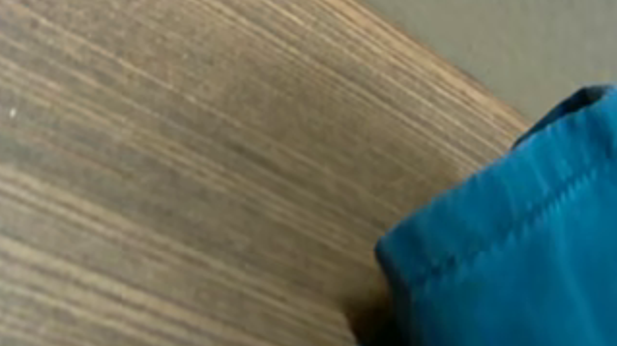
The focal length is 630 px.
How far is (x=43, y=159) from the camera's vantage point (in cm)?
11.7

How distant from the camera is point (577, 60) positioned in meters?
0.201

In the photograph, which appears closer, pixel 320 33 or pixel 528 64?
pixel 320 33

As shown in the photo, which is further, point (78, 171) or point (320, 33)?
point (320, 33)

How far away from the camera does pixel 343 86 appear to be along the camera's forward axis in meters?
0.178

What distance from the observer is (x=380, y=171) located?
17.1 centimetres

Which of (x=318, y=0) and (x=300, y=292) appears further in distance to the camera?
(x=318, y=0)

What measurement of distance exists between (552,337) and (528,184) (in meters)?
0.027

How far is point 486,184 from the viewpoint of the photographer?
112 mm

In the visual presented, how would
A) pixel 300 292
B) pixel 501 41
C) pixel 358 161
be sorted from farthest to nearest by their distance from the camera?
pixel 501 41, pixel 358 161, pixel 300 292

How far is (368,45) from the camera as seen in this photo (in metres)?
0.192

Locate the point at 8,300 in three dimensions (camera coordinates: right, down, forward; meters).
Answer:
(-0.051, 0.022, 0.101)

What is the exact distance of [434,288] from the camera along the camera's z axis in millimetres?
104

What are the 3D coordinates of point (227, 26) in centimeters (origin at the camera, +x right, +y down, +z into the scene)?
(-2.1, -3.7, 16.1)

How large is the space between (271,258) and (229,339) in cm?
2.2

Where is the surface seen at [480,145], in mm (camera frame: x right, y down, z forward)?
(53, -8, 202)

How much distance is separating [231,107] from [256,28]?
2.8 centimetres

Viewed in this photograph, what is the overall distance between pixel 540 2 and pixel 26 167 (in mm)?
146

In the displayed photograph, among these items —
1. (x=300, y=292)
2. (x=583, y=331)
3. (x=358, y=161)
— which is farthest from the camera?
(x=358, y=161)

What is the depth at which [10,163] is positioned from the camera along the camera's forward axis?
11.2 cm

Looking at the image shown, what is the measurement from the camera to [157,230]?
12.4 centimetres

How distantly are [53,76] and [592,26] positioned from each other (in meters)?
0.149

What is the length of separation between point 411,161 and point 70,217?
99 millimetres
